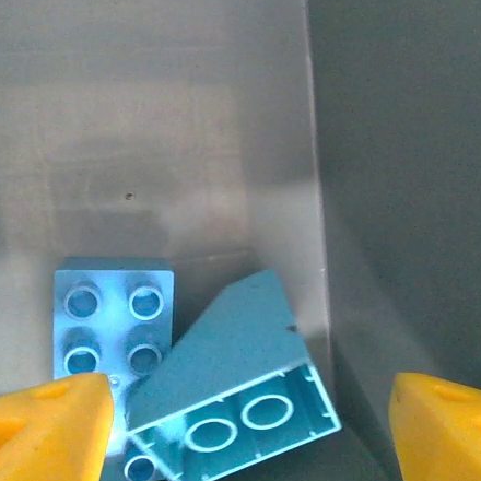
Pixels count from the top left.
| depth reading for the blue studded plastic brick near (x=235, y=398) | 0.112 m. |
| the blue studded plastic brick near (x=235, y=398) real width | 0.047 m. |
